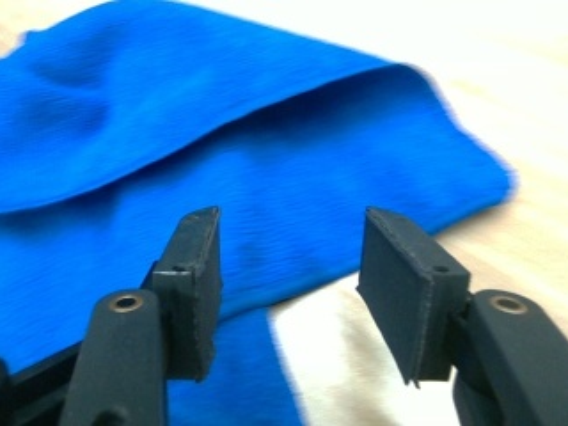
The camera depth at the cloth at 176,151 is 15.6 cm.
Between the cloth at 176,151 and the spot at pixel 355,329, the distance is 9.7 cm.
The camera is separated from the spot at pixel 235,297 by 13.3 cm.
Of the spot at pixel 455,270 and the spot at pixel 299,299, the camera is farther from the spot at pixel 299,299.
In camera coordinates, the spot at pixel 480,178 has a depth of 15.1 cm.
The 3D distance between the spot at pixel 455,270 and the spot at pixel 299,299 comes to 7.0 cm.
Between the spot at pixel 480,178 and the spot at pixel 112,272, the distance is 14.0 cm.
